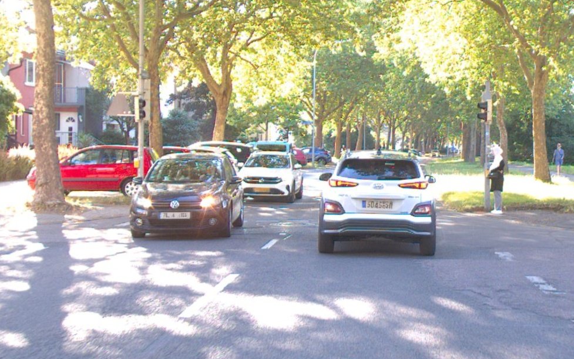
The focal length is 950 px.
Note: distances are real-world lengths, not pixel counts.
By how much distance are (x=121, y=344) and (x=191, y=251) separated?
23.6 ft

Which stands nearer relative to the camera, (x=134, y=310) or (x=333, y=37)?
(x=134, y=310)

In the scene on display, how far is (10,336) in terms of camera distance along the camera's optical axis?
27.5ft

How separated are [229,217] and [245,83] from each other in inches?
1411

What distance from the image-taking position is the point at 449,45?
4968 cm

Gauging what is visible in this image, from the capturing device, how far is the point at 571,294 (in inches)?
409

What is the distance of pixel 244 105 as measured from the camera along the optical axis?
168 feet

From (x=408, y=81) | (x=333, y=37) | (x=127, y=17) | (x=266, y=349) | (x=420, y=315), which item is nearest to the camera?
(x=266, y=349)

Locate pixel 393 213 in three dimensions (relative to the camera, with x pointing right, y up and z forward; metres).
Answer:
(1.53, -0.47, 13.60)

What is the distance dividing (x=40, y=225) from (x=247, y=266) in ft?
32.4

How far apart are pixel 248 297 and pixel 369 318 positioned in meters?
1.78

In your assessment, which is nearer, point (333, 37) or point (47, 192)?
point (47, 192)

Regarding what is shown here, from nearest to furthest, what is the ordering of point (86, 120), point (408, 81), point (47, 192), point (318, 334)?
point (318, 334), point (47, 192), point (86, 120), point (408, 81)

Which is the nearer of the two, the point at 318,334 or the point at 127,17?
the point at 318,334

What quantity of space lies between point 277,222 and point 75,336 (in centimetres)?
1325

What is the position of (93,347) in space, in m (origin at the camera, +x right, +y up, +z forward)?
(-1.53, -1.27, 7.84)

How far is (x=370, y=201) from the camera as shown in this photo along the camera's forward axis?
538 inches

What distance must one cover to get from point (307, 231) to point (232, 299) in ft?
28.3

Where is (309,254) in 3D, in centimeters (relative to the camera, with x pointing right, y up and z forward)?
(35, -108, 1462)

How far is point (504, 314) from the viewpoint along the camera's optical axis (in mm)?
9265

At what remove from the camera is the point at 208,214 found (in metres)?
16.6

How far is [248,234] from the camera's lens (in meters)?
18.3

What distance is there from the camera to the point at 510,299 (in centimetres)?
1000
